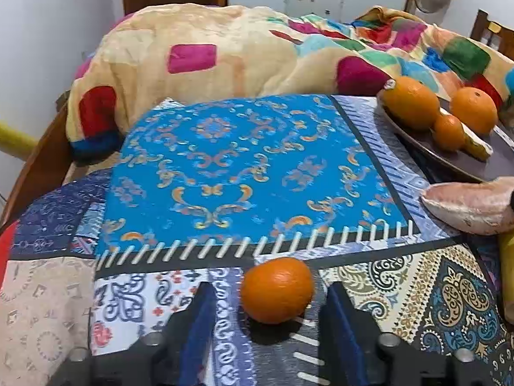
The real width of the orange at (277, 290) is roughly 3.0 centimeters.
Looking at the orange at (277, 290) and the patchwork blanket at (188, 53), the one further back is the patchwork blanket.
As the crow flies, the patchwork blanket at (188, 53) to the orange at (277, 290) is 48.8 centimeters.
